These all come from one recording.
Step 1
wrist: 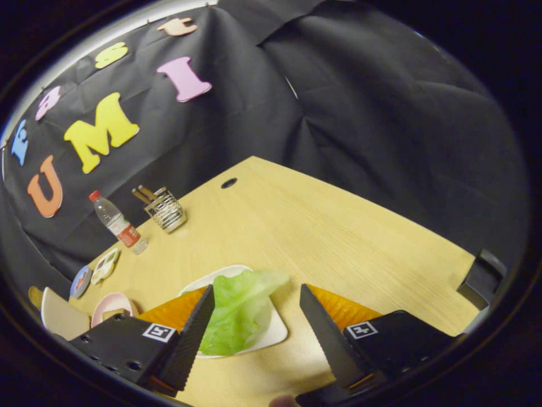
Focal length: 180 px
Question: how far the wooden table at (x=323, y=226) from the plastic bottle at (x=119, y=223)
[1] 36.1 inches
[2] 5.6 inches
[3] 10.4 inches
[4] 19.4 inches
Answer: 4

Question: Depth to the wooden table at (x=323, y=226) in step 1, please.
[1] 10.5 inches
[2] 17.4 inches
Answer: 1

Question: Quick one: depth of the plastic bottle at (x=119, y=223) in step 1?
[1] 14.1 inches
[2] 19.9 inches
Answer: 1

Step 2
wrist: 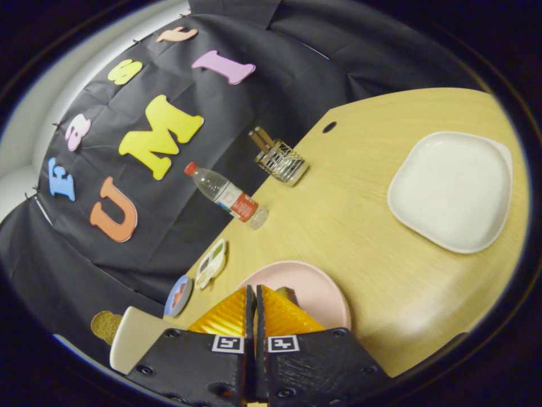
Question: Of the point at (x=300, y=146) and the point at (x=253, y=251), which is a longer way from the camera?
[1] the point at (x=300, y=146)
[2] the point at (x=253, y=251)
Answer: 1

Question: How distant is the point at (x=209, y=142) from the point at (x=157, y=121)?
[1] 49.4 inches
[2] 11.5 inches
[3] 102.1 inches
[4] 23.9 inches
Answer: 2

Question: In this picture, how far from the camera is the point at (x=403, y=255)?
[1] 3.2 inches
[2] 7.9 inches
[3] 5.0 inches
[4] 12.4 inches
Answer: 3

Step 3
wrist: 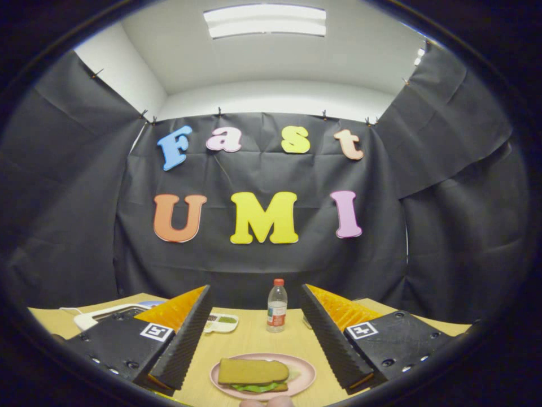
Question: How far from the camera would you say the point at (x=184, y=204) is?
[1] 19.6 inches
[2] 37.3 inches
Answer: 2

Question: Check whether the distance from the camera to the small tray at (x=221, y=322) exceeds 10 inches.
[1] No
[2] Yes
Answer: 2

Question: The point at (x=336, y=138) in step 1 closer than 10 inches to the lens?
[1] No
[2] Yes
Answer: 1

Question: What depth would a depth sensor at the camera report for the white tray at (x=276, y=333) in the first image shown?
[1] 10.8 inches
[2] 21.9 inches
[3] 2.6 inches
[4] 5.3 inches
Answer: 4

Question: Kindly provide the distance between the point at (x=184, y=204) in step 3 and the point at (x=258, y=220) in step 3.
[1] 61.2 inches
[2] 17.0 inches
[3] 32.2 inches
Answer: 2

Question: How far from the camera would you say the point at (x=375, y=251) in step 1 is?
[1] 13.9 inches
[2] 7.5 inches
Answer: 2

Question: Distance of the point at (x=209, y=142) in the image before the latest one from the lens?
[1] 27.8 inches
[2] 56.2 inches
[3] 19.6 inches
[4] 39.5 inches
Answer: 1

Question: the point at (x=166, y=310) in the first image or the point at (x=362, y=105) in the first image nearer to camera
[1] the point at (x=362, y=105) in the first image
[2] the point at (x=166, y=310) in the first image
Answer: 2

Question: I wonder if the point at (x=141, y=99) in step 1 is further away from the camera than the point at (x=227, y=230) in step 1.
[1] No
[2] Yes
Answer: 2

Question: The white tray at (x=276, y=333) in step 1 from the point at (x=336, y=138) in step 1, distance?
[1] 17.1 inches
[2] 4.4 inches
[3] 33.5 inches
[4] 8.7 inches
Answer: 3

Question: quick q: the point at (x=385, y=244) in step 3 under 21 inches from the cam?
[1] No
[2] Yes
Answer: 1

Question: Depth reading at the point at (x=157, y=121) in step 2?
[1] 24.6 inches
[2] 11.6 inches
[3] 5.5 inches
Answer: 1

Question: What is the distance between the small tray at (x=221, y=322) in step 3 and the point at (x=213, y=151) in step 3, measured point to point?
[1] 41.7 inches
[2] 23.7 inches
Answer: 1

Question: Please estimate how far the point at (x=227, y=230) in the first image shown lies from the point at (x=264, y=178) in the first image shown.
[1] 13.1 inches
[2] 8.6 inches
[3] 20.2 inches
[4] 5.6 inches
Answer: 2

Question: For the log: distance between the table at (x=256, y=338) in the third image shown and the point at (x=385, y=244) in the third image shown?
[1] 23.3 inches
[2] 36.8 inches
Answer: 2

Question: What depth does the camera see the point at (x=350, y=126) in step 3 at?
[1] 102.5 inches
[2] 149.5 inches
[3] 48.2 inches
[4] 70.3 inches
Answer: 3

